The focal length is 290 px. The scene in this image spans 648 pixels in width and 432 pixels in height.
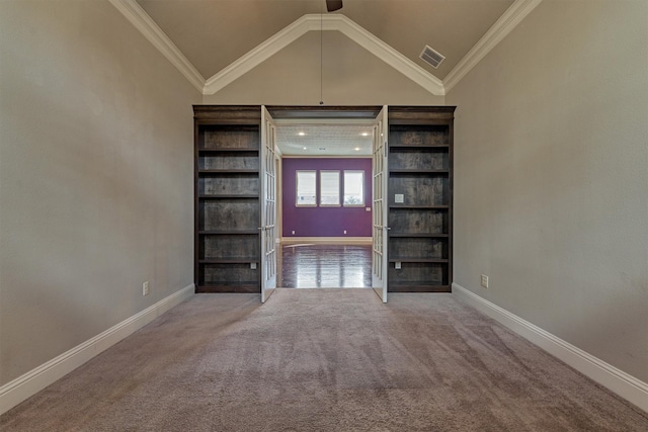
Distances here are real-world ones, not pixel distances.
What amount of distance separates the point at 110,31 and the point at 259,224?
2299mm

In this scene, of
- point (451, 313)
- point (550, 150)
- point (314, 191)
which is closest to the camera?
point (550, 150)

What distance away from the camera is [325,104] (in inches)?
151

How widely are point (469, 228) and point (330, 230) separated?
6.75 m

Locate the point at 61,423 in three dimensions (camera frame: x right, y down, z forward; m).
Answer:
(-1.29, 1.02, 1.41)

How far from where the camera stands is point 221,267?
3961 mm

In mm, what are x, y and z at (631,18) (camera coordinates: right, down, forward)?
(1688, -1085, 1578)

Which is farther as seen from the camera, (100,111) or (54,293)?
(100,111)

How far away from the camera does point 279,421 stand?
1418 mm

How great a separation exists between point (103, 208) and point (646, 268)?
11.2 feet

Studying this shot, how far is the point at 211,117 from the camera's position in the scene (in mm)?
3732

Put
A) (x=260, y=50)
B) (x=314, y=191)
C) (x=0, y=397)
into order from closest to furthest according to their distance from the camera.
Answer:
(x=0, y=397)
(x=260, y=50)
(x=314, y=191)

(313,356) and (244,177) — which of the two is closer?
(313,356)

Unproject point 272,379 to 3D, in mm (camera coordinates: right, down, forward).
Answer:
(-315, 1010, 1770)

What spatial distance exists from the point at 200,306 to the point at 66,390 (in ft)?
5.14

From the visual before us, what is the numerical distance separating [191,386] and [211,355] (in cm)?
39

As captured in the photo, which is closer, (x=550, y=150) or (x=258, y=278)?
(x=550, y=150)

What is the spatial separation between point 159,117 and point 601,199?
3.67m

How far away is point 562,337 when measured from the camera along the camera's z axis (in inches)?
78.9

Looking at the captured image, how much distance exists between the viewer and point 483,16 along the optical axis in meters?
2.65

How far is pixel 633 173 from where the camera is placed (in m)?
1.56

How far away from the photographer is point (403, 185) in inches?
155

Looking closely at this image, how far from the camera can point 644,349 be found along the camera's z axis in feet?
4.95
